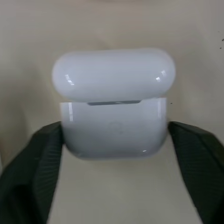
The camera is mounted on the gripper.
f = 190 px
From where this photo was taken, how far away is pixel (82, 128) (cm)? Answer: Around 8.4 cm.
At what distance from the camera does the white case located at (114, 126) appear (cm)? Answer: Around 8.3 cm.
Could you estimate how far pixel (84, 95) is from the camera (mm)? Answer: Around 75 mm.
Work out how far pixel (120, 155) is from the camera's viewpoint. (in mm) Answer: Around 86 mm.
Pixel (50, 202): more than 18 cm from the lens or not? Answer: No.
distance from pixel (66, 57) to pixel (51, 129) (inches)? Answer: Around 1.3 in.
